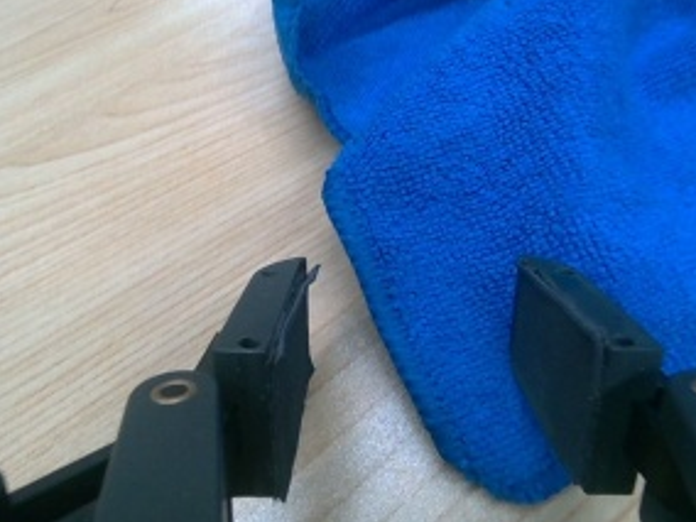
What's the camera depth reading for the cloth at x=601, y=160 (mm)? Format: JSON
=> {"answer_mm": 114}
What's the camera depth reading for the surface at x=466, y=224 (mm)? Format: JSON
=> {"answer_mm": 97}
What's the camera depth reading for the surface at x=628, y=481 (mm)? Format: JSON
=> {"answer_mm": 71}
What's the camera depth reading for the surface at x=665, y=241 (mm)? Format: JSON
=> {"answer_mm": 113}
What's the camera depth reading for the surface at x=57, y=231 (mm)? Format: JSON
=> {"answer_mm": 142}
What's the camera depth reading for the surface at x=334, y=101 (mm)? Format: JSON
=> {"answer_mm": 149}
